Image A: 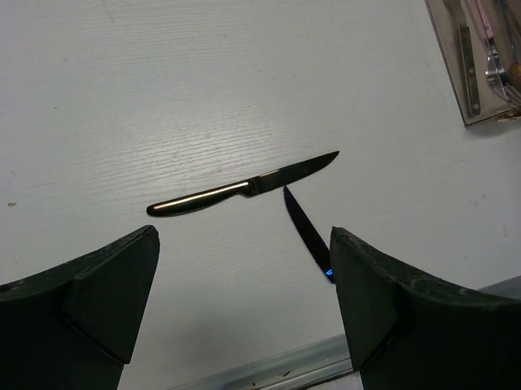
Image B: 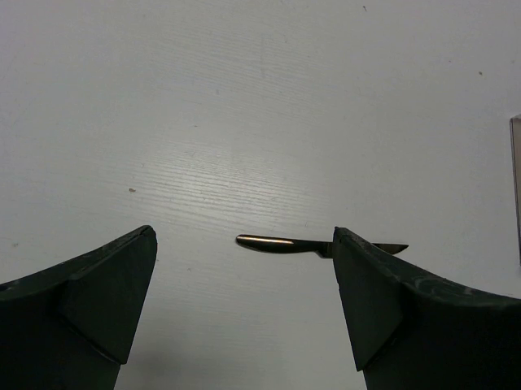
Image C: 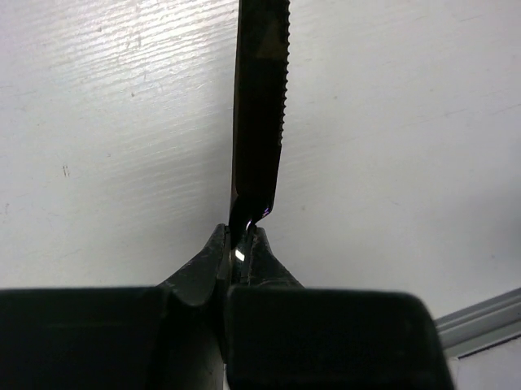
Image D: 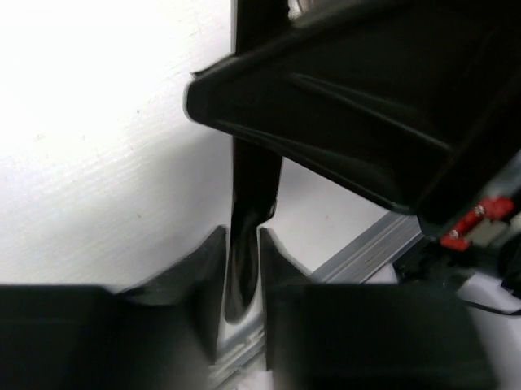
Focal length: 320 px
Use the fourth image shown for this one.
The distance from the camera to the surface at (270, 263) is 3.8 in.
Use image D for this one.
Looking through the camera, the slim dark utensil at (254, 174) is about 5.0 in away.
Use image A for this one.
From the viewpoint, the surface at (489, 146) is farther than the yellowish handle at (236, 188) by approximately 2.7 in.
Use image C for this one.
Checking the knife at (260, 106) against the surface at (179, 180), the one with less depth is the knife at (260, 106).
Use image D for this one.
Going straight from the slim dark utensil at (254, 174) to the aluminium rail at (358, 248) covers 9.3 in.
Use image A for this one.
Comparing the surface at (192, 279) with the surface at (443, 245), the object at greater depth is the surface at (443, 245).
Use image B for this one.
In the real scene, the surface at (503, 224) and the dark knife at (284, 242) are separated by 12.7 in, point to point.
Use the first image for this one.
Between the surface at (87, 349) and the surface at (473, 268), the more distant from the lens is the surface at (473, 268).
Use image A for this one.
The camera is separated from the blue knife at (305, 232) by 13.7 in.
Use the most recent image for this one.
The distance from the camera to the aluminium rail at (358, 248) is 12.9 in.
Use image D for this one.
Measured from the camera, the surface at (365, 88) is 3.5 in away.
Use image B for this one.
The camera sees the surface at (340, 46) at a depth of 17.1 in.
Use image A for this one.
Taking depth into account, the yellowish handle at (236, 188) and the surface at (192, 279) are 4.1 in apart.
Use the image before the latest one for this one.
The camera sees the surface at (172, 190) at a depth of 7.6 in.
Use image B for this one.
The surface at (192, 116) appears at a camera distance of 14.6 in.
